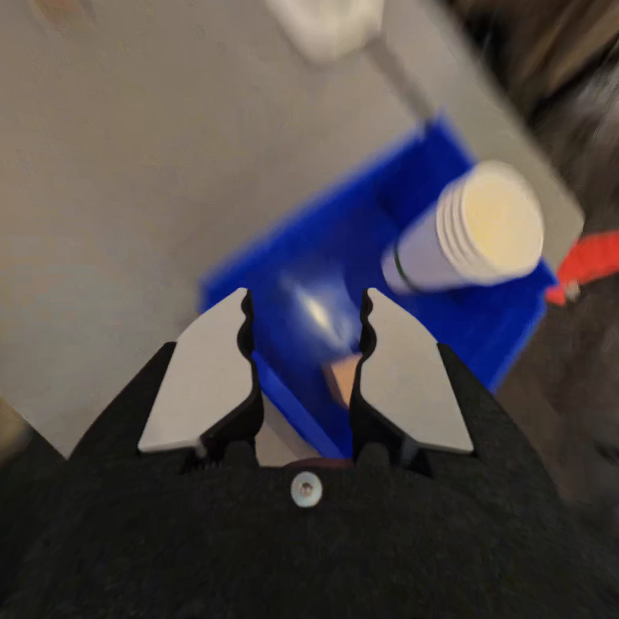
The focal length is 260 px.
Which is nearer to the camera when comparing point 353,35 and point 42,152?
point 42,152

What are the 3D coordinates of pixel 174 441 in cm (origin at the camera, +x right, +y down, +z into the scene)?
(-3.2, 3.1, 6.1)

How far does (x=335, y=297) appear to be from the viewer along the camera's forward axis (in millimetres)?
308

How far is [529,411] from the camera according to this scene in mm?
1301

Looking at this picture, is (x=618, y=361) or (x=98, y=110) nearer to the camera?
(x=98, y=110)

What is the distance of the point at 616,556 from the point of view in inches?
49.76

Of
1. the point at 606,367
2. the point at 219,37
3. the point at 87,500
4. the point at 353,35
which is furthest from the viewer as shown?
the point at 606,367

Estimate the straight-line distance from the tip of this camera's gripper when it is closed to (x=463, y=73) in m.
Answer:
0.539

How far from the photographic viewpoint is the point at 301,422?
22.5 centimetres

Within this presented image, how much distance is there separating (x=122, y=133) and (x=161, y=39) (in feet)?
0.412

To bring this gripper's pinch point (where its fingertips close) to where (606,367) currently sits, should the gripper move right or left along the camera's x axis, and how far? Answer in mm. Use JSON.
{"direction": "right", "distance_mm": 1733}

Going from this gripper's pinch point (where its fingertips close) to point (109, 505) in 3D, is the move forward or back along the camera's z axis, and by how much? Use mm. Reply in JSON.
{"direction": "back", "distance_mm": 93}

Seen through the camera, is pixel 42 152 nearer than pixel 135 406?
No

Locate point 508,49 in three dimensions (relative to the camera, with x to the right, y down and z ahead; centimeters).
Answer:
(98.2, -128.5, 128.3)

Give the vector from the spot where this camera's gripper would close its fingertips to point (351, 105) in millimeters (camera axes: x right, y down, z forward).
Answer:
(59, -269, 212)

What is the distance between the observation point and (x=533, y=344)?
1388 millimetres

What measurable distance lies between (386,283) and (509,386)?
1384 millimetres

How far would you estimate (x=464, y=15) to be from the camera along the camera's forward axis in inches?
51.22

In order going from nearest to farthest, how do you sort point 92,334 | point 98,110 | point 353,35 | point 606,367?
point 92,334 → point 98,110 → point 353,35 → point 606,367

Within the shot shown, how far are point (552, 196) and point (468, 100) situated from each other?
22.2 centimetres

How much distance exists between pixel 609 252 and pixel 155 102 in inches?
69.79

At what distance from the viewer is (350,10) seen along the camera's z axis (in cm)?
36.7

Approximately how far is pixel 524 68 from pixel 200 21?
1.551m

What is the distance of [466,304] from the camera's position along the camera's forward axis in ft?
1.142

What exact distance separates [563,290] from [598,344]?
1.365 feet

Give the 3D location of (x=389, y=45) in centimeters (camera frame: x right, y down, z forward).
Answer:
(11.9, -39.4, 38.8)

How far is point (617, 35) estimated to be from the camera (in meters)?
1.094
